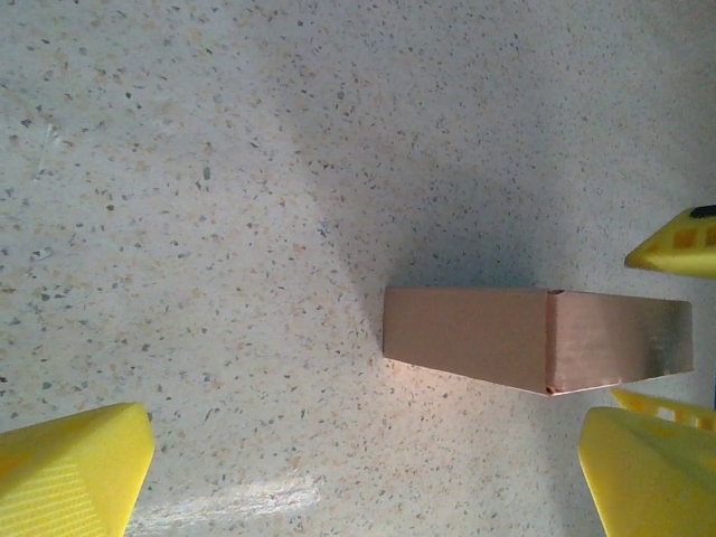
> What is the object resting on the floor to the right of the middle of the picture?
A brown box
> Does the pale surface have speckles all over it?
Yes, it is covered in small dark and tan speckles.
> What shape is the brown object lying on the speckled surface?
It is a rectangular block shape with flat sides.
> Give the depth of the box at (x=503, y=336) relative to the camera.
The box at (x=503, y=336) is at a depth of 0.184m.
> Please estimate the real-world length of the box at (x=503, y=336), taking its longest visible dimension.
Along its longest axis, the box at (x=503, y=336) measures 0.176m.
